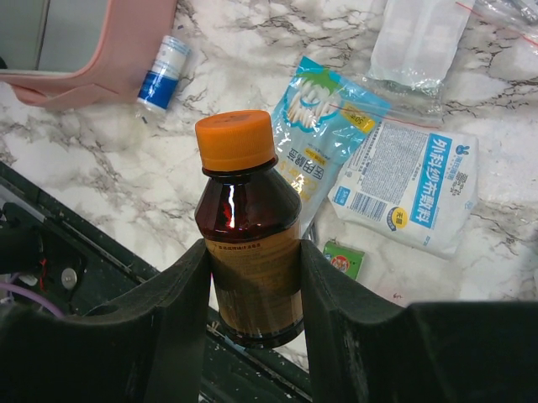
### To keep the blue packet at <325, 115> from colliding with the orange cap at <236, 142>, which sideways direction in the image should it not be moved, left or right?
left

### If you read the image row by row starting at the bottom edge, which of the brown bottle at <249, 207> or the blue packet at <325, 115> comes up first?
the brown bottle

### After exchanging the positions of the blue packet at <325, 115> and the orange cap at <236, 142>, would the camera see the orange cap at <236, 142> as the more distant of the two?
yes

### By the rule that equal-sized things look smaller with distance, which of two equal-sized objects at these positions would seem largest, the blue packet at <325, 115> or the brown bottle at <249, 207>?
the brown bottle

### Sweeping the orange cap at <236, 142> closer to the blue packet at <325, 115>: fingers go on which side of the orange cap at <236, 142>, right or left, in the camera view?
left

